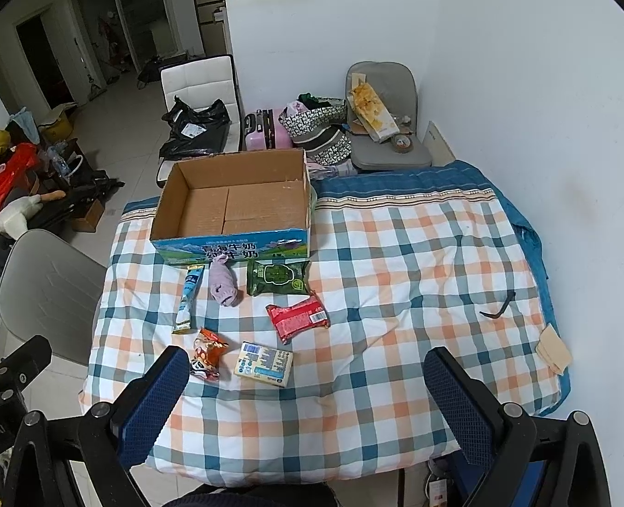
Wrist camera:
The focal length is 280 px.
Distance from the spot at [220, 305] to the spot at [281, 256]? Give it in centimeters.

The distance is about 17.0 cm.

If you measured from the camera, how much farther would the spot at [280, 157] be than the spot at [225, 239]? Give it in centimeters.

The spot at [280, 157] sits 14.9 cm further back.

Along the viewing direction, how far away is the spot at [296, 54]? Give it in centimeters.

Maybe 119.7 cm.

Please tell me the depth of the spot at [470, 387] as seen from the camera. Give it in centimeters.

Depth: 8.2 cm.

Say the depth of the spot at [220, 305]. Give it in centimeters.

It's roughly 57.3 cm from the lens.

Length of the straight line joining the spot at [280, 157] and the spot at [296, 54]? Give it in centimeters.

My estimate is 92.4 cm.

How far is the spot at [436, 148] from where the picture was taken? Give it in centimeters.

It's roughly 130.4 cm from the lens.

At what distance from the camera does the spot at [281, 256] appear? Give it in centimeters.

Looks like 62.0 cm.

